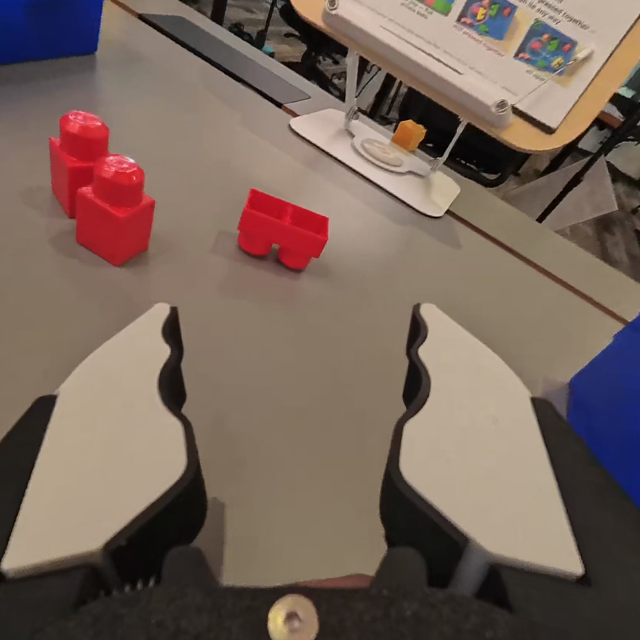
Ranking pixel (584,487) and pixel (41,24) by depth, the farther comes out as pixel (41,24).
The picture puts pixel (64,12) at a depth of 38.7 centimeters.
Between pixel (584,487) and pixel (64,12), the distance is 52.8 centimeters.
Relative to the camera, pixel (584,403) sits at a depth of 32.4 centimeters.
